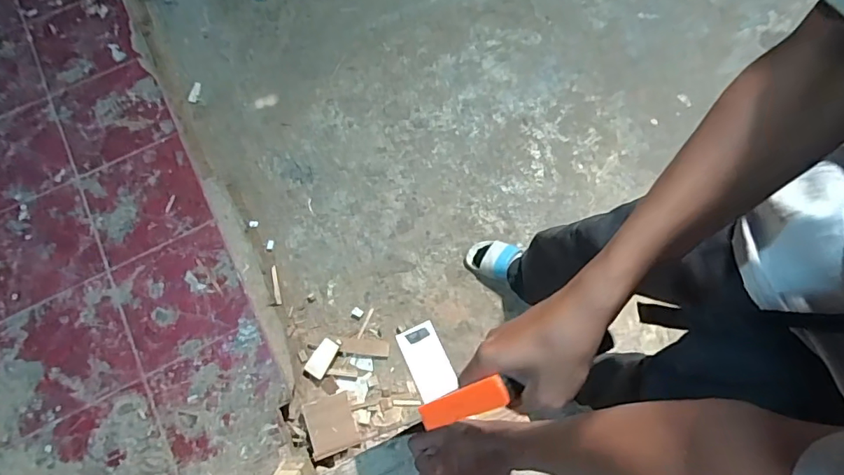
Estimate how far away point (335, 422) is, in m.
1.18
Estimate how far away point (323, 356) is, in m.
1.26
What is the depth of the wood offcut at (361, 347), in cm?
128.7
